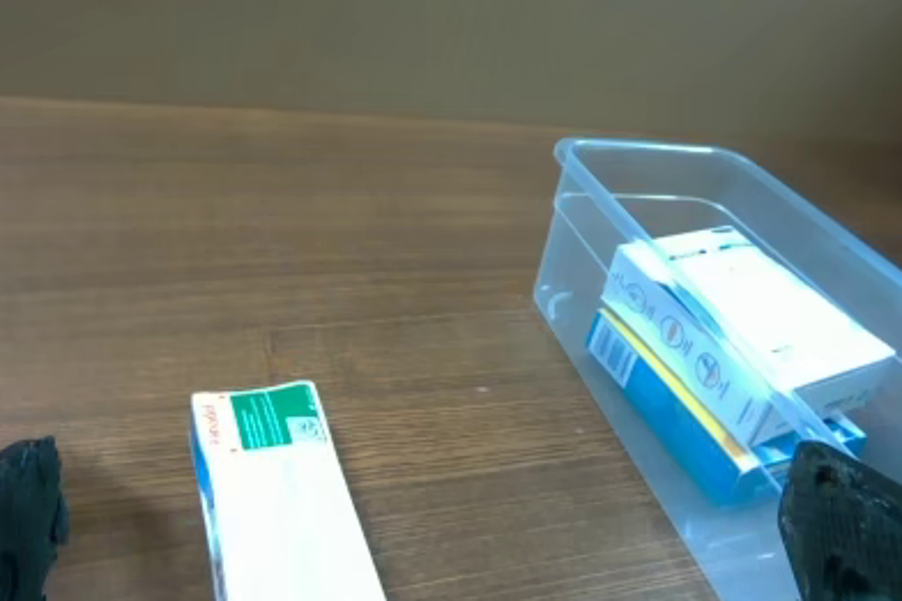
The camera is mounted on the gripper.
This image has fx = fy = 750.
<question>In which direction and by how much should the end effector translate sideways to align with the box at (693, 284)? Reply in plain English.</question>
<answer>Around 115 millimeters right.</answer>
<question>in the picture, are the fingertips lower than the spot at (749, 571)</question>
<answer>No.</answer>
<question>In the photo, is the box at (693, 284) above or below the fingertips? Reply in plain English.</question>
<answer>In the photo, the box at (693, 284) is above the fingertips.</answer>
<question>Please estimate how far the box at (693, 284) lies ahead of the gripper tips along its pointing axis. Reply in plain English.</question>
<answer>205 millimeters along the approach axis.</answer>
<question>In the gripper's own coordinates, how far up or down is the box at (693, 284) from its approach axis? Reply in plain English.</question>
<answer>Shift 97 millimeters down.</answer>
